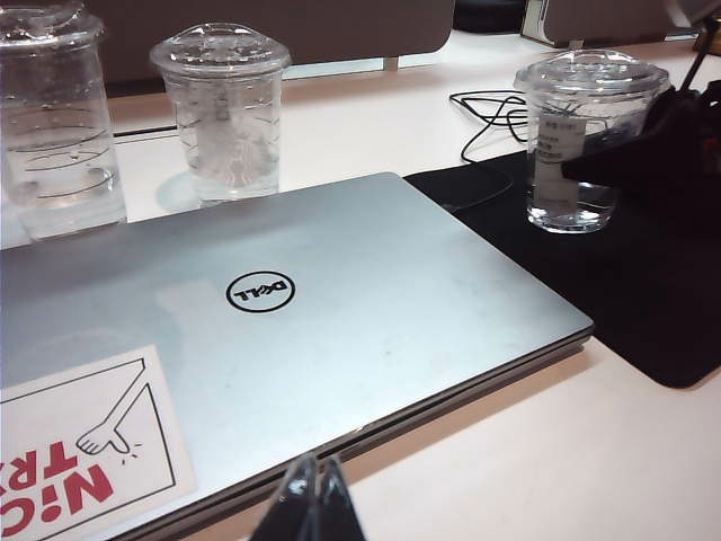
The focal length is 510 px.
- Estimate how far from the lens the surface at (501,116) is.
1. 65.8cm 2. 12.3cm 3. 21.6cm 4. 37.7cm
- 1.
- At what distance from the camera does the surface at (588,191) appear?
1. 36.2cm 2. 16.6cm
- 1.
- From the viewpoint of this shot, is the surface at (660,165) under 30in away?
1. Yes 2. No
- 1.
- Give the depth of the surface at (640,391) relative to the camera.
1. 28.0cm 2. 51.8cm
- 1.
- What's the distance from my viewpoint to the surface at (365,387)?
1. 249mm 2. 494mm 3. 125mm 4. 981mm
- 1.
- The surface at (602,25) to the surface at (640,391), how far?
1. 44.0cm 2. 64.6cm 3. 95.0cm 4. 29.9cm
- 3.
